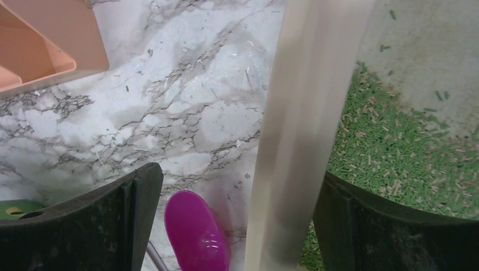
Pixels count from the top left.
> how far do the fingers have to go forward to get to the scoop
0.4in
